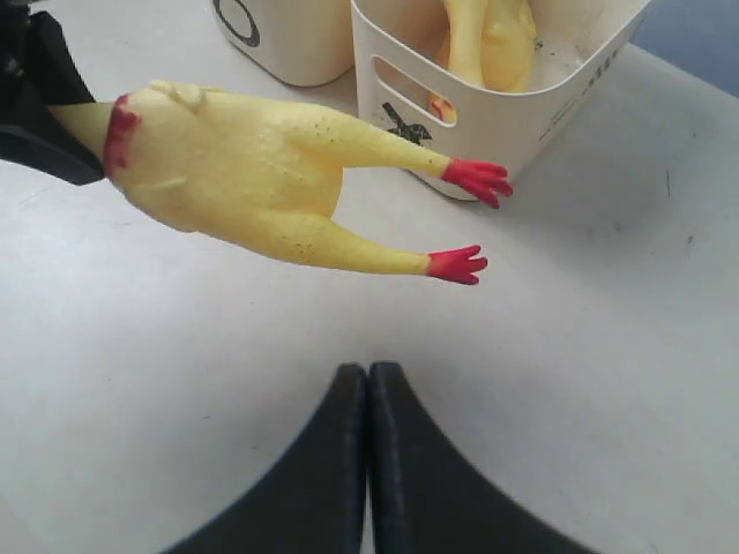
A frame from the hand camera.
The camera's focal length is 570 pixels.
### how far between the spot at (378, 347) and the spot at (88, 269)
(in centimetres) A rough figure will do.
24 cm

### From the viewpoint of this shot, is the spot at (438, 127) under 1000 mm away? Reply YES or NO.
YES

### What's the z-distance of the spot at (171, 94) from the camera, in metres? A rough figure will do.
0.22 m

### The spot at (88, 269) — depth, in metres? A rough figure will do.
0.46 m

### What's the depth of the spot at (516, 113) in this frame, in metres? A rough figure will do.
0.37 m

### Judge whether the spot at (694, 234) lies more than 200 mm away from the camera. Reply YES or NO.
YES

